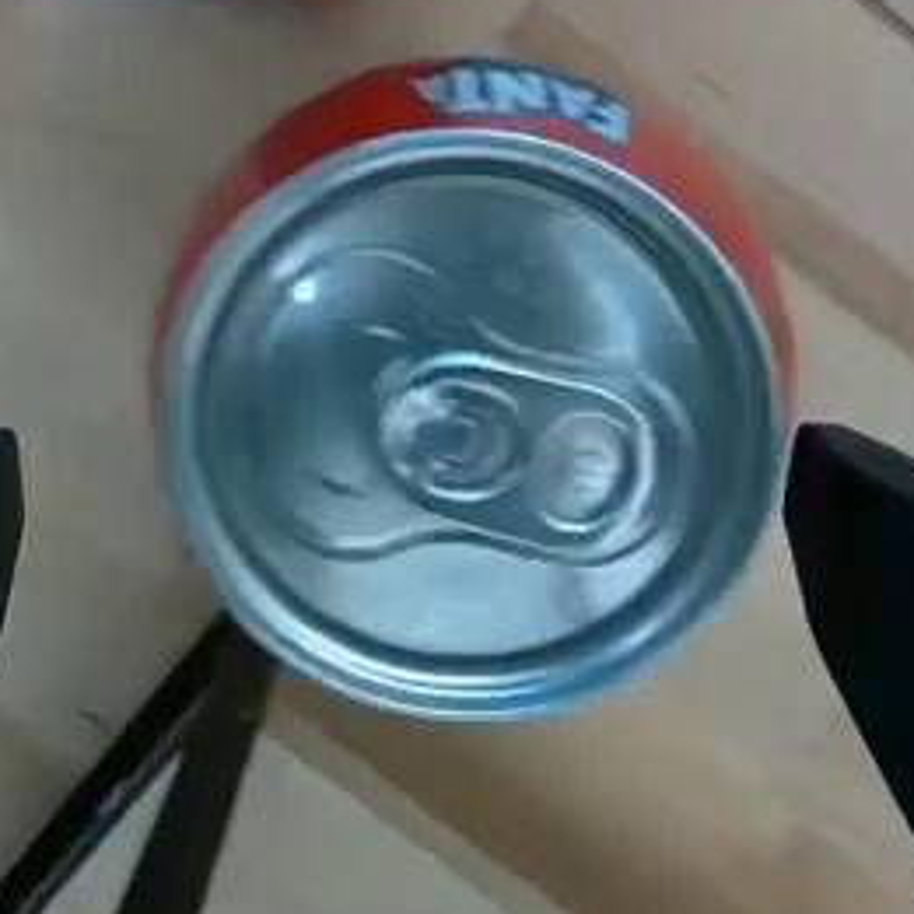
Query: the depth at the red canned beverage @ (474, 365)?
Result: approx. 97 mm
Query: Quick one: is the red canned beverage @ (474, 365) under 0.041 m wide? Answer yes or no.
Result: no
